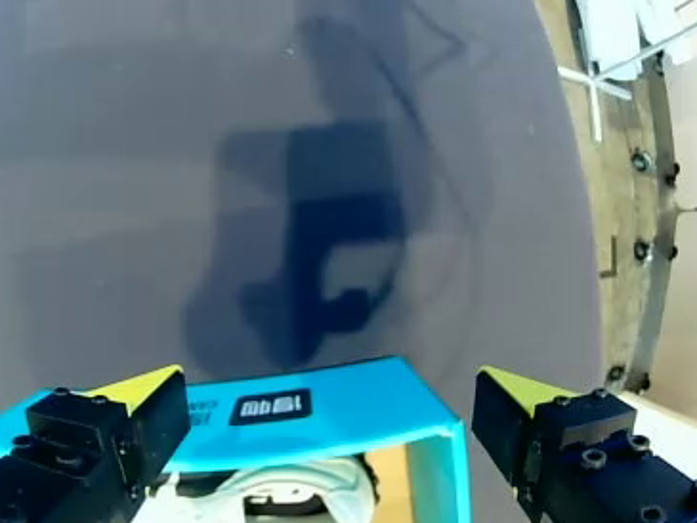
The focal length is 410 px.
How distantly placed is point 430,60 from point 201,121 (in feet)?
0.729

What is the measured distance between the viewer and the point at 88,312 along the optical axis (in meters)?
0.317

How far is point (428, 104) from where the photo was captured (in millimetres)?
347

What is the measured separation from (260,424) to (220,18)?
0.351 meters

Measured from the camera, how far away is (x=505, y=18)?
35.5 cm

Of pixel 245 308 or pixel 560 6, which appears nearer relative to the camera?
pixel 245 308

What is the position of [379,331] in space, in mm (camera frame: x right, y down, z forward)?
(27, 61, 349)

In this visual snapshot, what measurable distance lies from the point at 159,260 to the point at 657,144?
179.1 cm

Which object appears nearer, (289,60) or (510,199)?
(289,60)

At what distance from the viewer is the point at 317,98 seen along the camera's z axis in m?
0.335

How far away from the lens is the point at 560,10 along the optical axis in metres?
1.182

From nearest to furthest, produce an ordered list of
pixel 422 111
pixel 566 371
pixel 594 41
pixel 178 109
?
pixel 178 109, pixel 422 111, pixel 566 371, pixel 594 41

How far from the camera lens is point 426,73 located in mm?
346

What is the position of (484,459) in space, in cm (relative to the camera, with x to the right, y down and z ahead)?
(14.0, 20.6, 36.6)

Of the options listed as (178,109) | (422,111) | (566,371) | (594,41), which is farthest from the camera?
(594,41)

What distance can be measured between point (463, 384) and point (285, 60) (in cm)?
34.3

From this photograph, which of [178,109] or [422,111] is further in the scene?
[422,111]

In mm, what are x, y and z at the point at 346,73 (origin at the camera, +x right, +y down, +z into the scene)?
(-1, -169, 337)

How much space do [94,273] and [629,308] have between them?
1602 mm

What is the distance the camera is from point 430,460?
26.7 cm

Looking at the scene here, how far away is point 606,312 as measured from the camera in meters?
1.247

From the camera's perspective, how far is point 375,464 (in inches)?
13.68

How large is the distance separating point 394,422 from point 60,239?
329 mm
